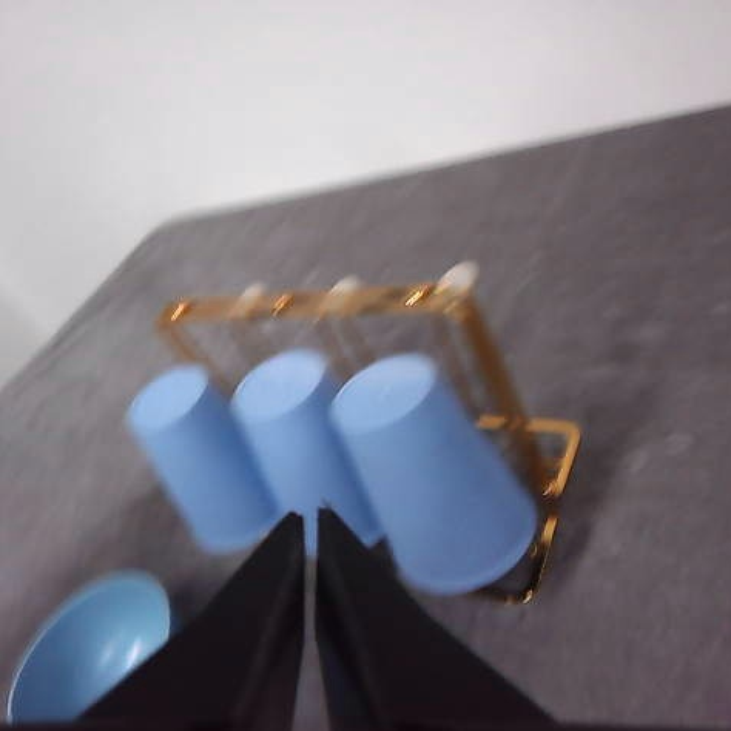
* **sideways alignment to the cups (meters; positive means right):** 0.060
* **the bowl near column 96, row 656 sideways correction (meters; positive means right):** -0.146
* **the bowl ahead of fingertips along the approach axis (meters):** 0.274
